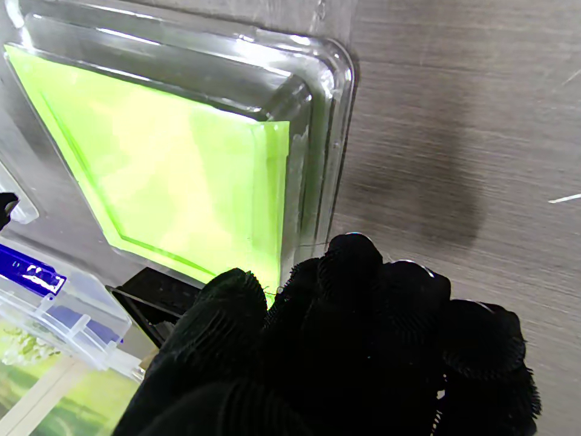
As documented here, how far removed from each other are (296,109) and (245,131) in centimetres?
1.9

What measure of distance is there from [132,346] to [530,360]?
22.54 inches

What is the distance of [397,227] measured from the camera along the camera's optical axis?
5.63 inches

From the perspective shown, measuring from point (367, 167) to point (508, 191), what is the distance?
49 mm

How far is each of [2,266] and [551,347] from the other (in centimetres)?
49.0

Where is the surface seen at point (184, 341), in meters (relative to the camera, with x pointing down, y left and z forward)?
(0.033, 0.028, 0.088)

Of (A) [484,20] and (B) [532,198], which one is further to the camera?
(B) [532,198]

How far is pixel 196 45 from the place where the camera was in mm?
123

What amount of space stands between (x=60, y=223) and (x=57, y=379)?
498 millimetres

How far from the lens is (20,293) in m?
0.342

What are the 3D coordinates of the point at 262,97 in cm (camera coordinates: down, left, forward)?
(-3.8, 0.9, 10.7)

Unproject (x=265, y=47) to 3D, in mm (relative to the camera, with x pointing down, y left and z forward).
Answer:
(-56, 8, 112)

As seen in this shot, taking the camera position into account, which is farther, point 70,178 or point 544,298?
point 70,178

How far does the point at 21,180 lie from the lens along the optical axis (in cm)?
28.0

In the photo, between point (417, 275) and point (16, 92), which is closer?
point (417, 275)

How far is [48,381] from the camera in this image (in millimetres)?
626

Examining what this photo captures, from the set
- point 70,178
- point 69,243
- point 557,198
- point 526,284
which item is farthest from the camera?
point 69,243

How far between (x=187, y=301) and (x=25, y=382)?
644mm

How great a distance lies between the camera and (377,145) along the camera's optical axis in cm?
12.1

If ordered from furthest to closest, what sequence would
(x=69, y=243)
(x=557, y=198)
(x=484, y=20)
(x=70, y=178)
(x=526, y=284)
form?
1. (x=69, y=243)
2. (x=70, y=178)
3. (x=526, y=284)
4. (x=557, y=198)
5. (x=484, y=20)

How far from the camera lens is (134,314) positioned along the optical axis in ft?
0.911

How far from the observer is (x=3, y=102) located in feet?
0.684

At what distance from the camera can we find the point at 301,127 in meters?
0.118
